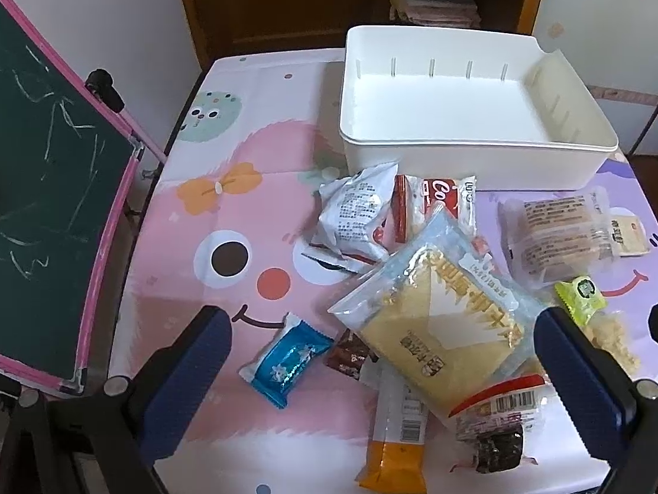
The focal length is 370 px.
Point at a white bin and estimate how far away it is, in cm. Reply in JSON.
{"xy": [438, 100], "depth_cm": 50.4}
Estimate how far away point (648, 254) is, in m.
0.358
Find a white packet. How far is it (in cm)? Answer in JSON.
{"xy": [356, 204], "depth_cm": 32.1}
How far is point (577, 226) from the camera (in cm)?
31.9
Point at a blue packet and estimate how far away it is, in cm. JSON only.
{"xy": [274, 373], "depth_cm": 27.0}
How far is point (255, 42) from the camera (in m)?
1.524
